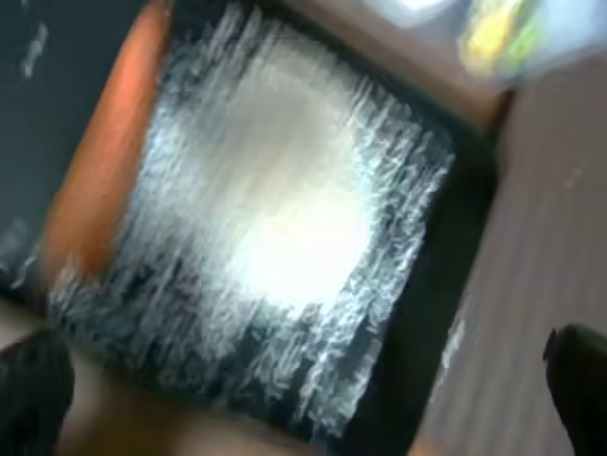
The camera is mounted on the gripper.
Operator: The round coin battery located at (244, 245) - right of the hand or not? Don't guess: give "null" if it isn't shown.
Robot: null
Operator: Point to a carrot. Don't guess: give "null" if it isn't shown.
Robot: (106, 150)
